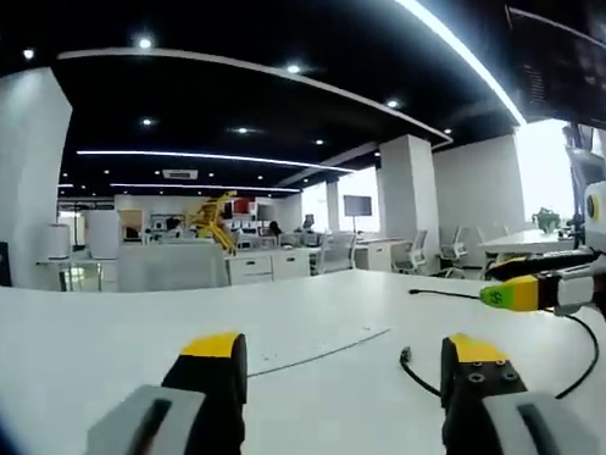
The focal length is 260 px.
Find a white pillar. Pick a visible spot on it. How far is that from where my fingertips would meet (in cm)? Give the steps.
Where the fingertips would meet: pixel (333, 312), depth ≈ 12.4 cm
White pillar: pixel (407, 176), depth ≈ 411.8 cm
Forward = object depth - fingertip depth = 411.8 - 12.4 = 399.4 cm
Right of the fingertips ≈ 114.8 cm
Down from the fingertips ≈ -65.0 cm
Straight-line distance = sqrt(forward^2 + right^2 + down^2) = sqrt(399.4^2 + 114.8^2 + (-65.0)^2) = 420.6 cm
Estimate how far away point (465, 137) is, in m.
4.47
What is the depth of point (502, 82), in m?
2.53
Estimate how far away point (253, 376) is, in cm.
26.3
